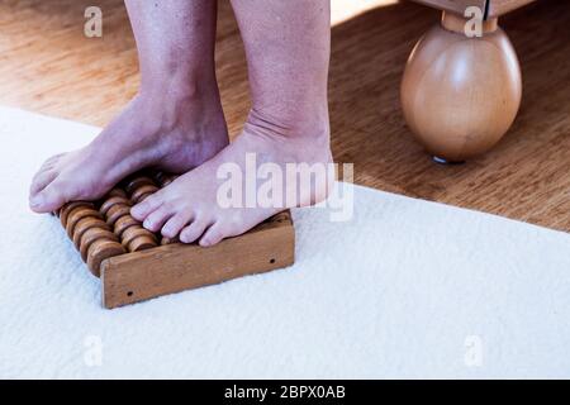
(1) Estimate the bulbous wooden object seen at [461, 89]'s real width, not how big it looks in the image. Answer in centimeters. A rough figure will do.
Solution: 16cm
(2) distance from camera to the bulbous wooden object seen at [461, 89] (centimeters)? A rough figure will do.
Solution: 188cm
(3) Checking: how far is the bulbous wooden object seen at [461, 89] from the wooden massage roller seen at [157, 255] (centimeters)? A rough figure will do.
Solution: 50cm
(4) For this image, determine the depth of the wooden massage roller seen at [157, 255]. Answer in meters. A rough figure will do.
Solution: 1.64m
